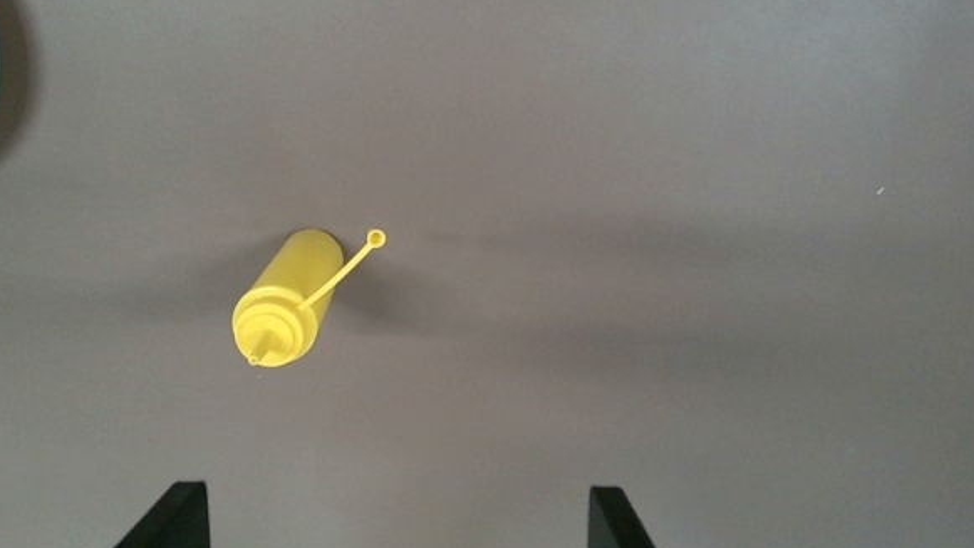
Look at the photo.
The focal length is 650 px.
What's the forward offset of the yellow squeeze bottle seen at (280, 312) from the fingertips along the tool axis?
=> ~19.4 cm
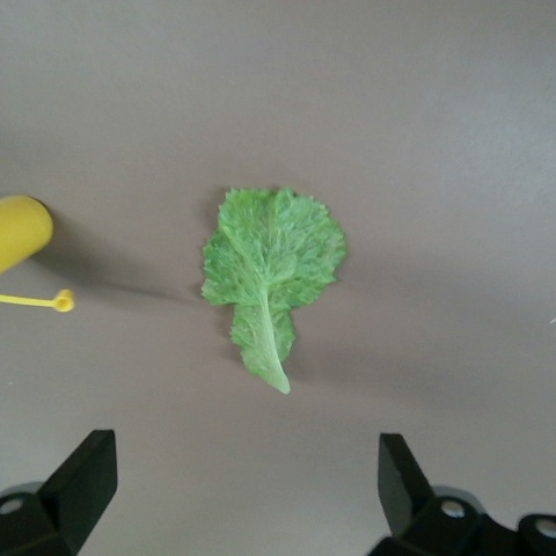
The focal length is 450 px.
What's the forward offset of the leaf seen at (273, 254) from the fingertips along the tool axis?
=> ~21.3 cm
